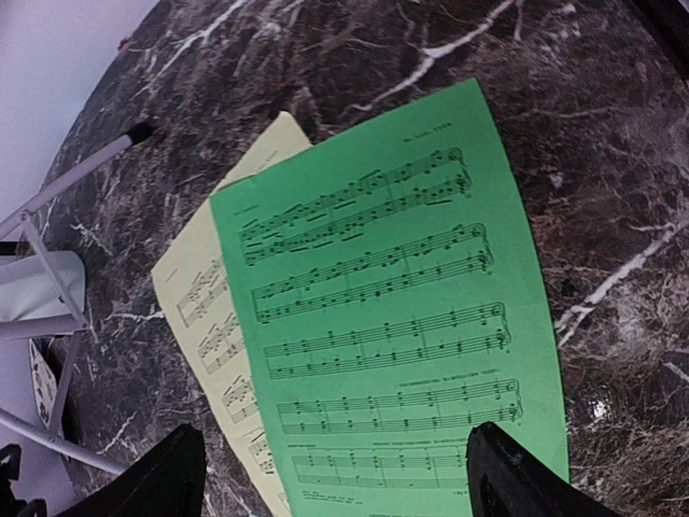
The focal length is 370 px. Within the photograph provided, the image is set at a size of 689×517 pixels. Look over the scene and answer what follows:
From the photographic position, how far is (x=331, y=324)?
231mm

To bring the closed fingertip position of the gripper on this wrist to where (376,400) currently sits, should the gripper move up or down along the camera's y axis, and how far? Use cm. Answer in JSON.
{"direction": "down", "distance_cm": 3.5}

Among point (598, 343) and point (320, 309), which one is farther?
point (320, 309)

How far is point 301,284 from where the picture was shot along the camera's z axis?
24.1cm

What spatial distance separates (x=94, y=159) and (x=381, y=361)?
315 mm

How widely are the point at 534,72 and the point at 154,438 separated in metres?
0.480

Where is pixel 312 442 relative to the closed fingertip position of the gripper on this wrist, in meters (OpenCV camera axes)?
(-0.016, 0.078, 0.146)

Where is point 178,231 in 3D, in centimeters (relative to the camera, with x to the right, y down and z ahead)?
(-14.1, -2.5, 31.1)

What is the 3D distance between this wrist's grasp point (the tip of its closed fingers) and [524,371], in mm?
128

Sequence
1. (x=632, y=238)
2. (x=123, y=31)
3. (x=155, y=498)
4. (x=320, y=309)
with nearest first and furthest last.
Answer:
(x=155, y=498), (x=632, y=238), (x=320, y=309), (x=123, y=31)

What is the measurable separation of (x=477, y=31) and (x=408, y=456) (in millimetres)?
261

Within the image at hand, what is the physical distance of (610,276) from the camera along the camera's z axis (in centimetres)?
14.9

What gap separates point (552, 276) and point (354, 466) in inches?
6.85

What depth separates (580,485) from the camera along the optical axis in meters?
0.150

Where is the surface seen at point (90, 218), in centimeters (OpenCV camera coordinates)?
(-32.6, -5.5, 41.7)

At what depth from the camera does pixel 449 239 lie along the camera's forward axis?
0.633 feet

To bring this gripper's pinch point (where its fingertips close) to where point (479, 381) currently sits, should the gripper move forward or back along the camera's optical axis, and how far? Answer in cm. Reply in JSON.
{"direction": "forward", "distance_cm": 9.0}

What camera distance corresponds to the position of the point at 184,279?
30.6 cm

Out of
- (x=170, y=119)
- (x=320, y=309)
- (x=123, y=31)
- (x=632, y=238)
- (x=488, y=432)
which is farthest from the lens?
(x=123, y=31)

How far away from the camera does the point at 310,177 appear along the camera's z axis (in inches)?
9.33

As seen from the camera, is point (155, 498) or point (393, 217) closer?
point (155, 498)

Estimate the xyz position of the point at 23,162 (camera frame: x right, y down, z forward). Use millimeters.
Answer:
(-596, -186, 513)

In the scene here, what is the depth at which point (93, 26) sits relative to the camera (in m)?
0.360

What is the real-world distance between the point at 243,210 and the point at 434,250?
0.474 feet

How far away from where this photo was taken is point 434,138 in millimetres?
195

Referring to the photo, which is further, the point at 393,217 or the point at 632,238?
the point at 393,217

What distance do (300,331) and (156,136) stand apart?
25.2 cm
